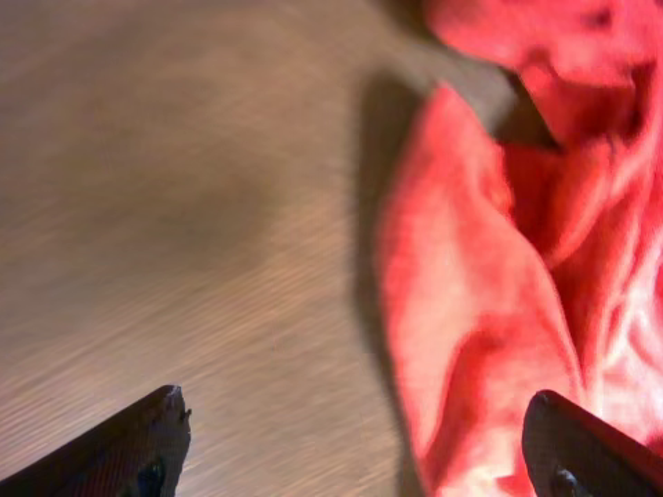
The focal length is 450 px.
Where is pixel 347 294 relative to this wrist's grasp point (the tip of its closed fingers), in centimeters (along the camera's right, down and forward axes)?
(0.1, -1.7, 7.5)

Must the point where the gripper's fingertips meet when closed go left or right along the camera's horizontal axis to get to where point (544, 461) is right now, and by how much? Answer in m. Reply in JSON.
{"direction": "right", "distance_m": 0.036}

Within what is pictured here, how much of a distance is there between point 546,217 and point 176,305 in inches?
5.64

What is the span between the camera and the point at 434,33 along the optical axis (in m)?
0.152

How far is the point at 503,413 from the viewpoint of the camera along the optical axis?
0.172 m

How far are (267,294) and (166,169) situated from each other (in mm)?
56

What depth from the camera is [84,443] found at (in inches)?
2.69

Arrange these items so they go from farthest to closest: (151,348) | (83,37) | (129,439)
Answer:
1. (151,348)
2. (83,37)
3. (129,439)

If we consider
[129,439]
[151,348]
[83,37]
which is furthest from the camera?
[151,348]

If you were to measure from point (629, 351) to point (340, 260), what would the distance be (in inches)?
5.01

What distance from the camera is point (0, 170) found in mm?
152

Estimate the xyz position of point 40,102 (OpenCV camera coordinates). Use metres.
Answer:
(-0.094, -0.047, 0.148)

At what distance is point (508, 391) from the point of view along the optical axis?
0.563ft

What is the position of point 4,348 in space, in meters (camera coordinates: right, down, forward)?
(-0.116, 0.036, 0.165)

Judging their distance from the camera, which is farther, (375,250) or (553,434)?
(375,250)

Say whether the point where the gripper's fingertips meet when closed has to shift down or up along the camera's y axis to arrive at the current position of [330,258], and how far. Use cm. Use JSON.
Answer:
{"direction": "up", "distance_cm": 3.1}

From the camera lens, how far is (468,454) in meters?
0.174

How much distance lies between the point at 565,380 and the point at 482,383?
0.032m

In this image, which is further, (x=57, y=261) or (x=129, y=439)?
(x=57, y=261)

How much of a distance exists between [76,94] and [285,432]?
0.468 feet

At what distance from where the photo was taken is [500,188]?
167 mm

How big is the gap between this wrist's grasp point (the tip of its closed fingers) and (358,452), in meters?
0.102

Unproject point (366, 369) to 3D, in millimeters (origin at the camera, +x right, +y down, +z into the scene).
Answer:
(14, 48, 176)

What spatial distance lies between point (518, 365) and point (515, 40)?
120 mm

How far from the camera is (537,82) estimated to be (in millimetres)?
159

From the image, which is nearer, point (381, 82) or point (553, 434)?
point (553, 434)

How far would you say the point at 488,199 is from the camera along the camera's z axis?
16.4cm
